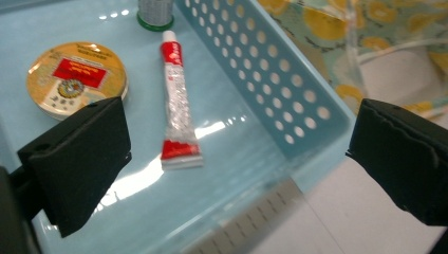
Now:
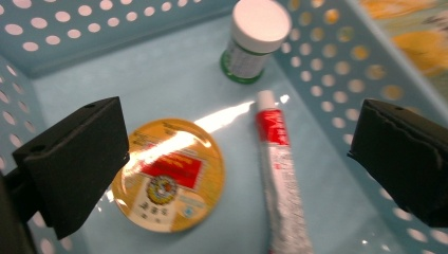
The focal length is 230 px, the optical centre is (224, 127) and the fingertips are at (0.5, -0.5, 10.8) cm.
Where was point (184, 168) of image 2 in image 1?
[91, 75]
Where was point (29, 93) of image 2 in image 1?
out of view
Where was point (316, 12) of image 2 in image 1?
out of view
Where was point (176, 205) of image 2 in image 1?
[82, 99]
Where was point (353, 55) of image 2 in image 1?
out of view
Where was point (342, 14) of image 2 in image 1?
out of view
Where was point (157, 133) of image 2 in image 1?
[71, 51]
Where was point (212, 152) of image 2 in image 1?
[116, 65]
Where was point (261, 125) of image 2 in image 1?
[162, 53]
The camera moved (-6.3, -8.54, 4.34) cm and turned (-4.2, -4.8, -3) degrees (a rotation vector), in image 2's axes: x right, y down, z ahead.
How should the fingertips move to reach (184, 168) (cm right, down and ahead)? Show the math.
Same point in image 1: (91, 75)
Lens distortion: small
Without the rotation = (91, 75) rotated by (4.2, 4.8, 3) degrees = (116, 53)
Shift in y = 53 - 168 = -115 px
Pixels from centre = 53 - 127 = -74 px
Depth = (focal length × move down - pixels from centre × move ahead) / shift = (230 × (-8.54) - (-74) × 4.34) / (-115) = (-1964.2 - (-321.16)) / (-115) = -1643.04 / (-115) = 14.3 cm
Right of the camera = (x - centre x) × depth / focal length = (184 - 224) × 14.3 / 230 = -2.5 cm
Down from the camera = (y - centre y) × depth / focal length = (168 - 127) × 14.3 / 230 = 2.5 cm
Offset = (right, down, depth) - fingertips = (-2.5, 2.5, 14.3) - (0.5, -0.5, 10.8) = (-3.0, 3.0, 3.5) cm
Would the fingertips close on that exact spot? no
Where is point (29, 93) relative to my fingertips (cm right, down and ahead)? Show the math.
Same point in image 1: out of view, so can't triangulate
Depth by eye ≈ 15.9 cm
Right of the camera = (x - centre x) × depth / focal length = (29 - 224) × 15.9 / 230 = -13.5 cm
Down from the camera = (y - centre y) × depth / focal length = (93 - 127) × 15.9 / 230 = -2.4 cm
Offset = (right, down, depth) - fingertips = (-13.5, -2.4, 15.9) - (0.5, -0.5, 10.8) = (-14.0, -1.9, 5.1) cm
Would the fingertips close on that exact spot? no
